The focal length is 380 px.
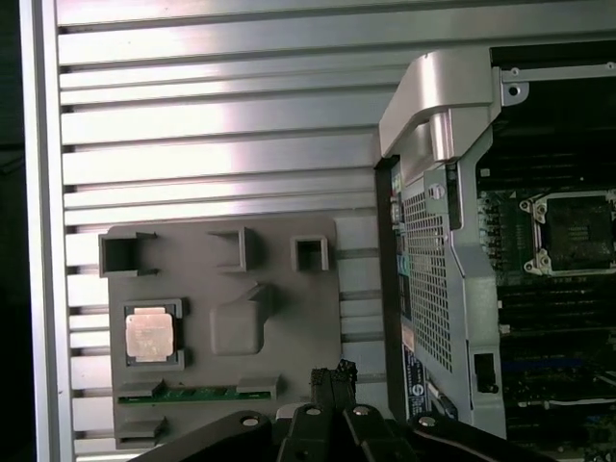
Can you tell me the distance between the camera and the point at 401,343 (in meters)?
0.344

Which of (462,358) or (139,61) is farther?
(139,61)

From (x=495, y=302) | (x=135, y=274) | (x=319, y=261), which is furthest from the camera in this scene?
(x=319, y=261)

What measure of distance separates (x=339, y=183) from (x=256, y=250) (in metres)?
0.102

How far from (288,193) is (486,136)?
198mm

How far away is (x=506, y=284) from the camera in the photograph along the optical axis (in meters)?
0.342

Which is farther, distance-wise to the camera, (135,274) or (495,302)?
(135,274)

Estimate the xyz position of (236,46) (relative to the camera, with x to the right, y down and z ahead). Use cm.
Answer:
(-6.9, -18.6, 37.2)

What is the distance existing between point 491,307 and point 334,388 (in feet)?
0.313

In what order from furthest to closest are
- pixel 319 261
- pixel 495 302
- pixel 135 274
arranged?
pixel 319 261 → pixel 135 274 → pixel 495 302

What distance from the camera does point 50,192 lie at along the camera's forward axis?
0.372 meters

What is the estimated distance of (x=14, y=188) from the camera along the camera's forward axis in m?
1.236

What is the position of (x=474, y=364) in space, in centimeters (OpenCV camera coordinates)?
(8.5, 6.5, 19.3)

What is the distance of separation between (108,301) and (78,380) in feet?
0.277

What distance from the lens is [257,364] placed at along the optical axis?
358 millimetres

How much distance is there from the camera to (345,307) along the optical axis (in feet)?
1.193

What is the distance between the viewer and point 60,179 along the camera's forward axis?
37.3 centimetres

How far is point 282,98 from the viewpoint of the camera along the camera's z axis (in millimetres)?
370

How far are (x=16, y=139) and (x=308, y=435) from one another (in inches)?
60.32

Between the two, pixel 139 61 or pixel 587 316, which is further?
pixel 139 61

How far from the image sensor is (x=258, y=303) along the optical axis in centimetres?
22.7

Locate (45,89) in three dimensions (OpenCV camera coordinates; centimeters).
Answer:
(-26.0, -14.7, 37.6)

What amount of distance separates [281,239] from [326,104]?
0.451ft
